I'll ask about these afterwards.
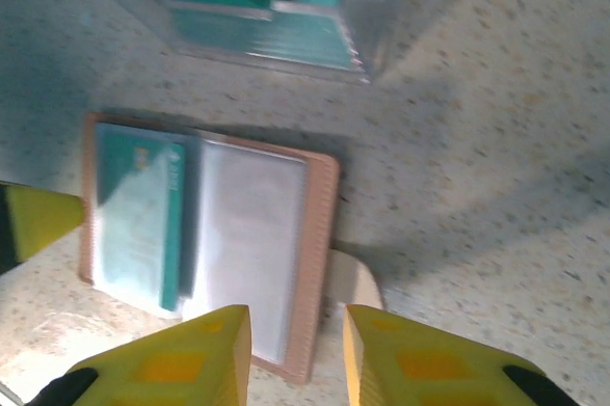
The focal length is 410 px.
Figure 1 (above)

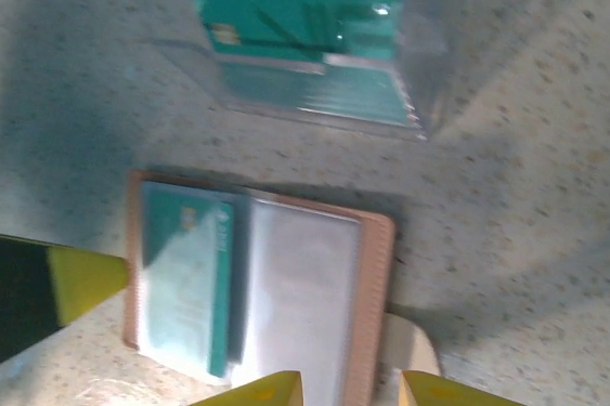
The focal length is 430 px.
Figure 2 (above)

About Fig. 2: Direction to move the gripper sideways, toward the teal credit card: left.
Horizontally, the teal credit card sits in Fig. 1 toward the left.
